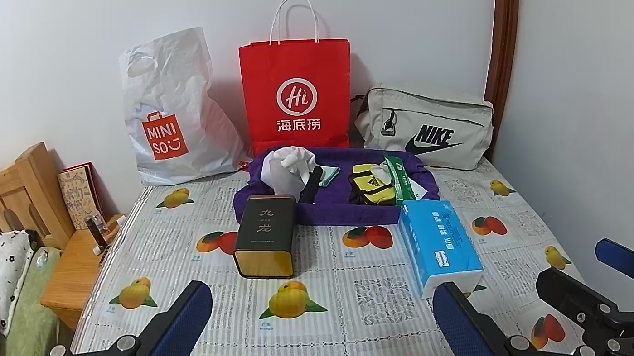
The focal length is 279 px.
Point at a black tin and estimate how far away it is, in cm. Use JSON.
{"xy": [265, 238], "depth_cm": 36.6}
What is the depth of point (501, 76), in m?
0.654
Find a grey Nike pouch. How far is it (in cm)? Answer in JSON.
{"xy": [427, 127], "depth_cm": 59.3}
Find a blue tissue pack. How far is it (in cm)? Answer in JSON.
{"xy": [441, 245], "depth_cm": 36.1}
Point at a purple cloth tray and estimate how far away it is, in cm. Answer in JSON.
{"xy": [345, 212], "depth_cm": 46.4}
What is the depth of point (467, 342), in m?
0.079
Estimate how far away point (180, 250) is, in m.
0.426
